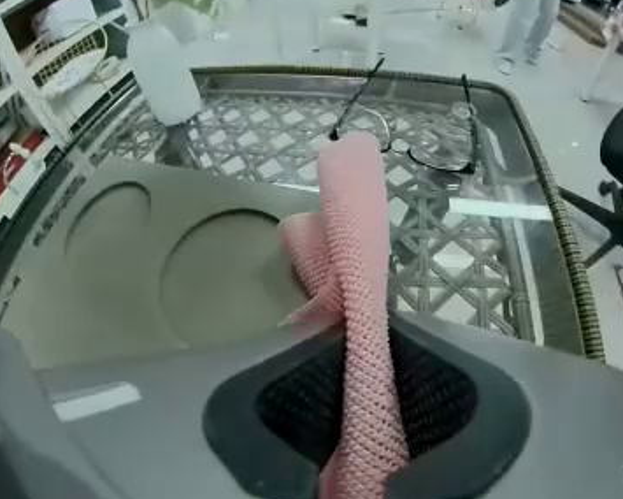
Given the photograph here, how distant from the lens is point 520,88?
116.4cm

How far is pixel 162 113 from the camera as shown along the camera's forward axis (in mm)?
290

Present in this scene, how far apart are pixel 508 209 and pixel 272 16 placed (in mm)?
1339

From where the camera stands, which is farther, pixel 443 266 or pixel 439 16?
pixel 439 16

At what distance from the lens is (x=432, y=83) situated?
10.44 inches

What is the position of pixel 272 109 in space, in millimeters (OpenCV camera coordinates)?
(-54, -167, 298)

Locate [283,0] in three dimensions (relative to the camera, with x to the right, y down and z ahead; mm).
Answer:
(-200, -1127, 910)

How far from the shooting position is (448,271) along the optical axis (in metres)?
0.19

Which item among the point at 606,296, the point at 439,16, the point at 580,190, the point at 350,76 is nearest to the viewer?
the point at 350,76

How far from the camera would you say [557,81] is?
1.14m

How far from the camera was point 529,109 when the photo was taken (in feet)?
3.51

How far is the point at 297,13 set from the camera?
215.5 cm

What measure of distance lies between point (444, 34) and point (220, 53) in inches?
81.78

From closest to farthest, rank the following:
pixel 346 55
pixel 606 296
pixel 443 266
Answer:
pixel 443 266, pixel 606 296, pixel 346 55

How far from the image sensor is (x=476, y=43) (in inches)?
59.52

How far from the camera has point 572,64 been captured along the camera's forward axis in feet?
4.01

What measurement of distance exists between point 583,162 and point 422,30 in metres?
1.88

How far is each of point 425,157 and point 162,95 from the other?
0.31 m

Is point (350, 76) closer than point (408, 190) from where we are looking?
No

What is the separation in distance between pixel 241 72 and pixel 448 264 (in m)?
0.38

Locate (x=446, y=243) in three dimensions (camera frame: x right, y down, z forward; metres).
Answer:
(0.108, -0.001, 0.199)

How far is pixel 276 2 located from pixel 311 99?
1133 millimetres
